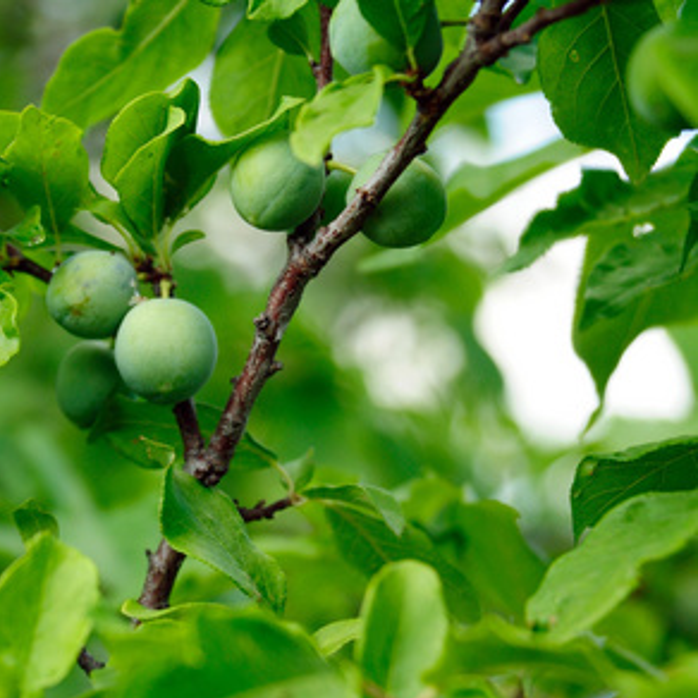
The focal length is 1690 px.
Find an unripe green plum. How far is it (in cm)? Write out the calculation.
Pixel: (166, 350)
Endpoints: (156, 402), (175, 299)
Apparent size = sqrt((175 - 156)**2 + (402 - 299)**2) = 105 px
Real size ~ 2.7 cm
Distance = focal length * real size / apparent size = 1690 * 2.7 / 105 = 43.5 cm
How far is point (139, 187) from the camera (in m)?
0.440
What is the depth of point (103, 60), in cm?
50.6
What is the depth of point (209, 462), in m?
0.445
